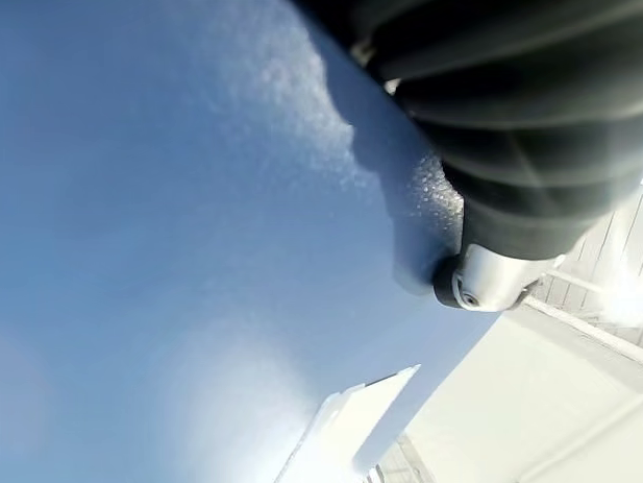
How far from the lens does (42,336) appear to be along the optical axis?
5.5 cm

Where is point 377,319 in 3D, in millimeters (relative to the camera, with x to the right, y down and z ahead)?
(20, 27, 110)

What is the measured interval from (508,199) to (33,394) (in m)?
0.098

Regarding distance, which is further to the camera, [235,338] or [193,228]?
[235,338]

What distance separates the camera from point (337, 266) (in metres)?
0.086

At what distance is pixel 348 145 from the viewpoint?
0.219 ft

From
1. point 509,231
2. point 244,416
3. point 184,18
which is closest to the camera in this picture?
point 184,18

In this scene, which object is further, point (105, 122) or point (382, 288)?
point (382, 288)

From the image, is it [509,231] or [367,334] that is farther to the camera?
[367,334]

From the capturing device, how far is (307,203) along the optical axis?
7.0 centimetres

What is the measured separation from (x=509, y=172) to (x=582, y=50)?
0.023 metres

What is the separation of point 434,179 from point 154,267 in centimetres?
6.6

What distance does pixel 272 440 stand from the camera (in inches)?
4.72

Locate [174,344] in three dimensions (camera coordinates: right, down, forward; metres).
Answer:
(-0.032, 0.023, 0.071)

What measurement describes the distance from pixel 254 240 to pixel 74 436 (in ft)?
0.195

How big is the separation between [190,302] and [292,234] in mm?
26

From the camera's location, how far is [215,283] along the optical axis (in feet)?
0.224

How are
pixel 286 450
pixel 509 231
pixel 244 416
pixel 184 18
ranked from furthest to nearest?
pixel 286 450 → pixel 244 416 → pixel 509 231 → pixel 184 18

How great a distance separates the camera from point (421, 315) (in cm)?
12.2

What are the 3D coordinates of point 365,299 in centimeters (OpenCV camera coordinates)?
(1.4, 1.9, 10.1)

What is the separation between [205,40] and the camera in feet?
0.153

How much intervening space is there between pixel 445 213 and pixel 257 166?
5.7cm

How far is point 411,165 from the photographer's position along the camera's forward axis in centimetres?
7.6
